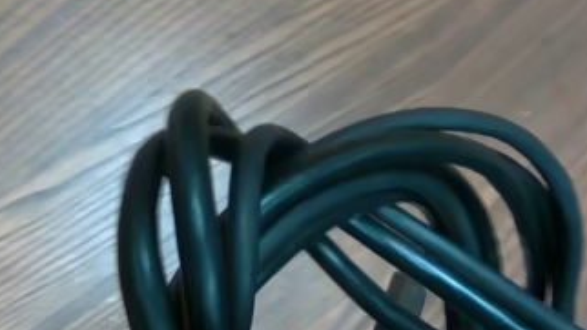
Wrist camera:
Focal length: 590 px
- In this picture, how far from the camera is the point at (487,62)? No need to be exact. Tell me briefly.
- The depth is 16 inches.
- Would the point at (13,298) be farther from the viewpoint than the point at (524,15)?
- no
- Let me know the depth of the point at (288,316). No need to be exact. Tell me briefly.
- Close to 14 inches.
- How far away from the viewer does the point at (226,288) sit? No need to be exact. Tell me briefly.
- 3 inches or so.
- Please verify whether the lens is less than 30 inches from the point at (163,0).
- yes
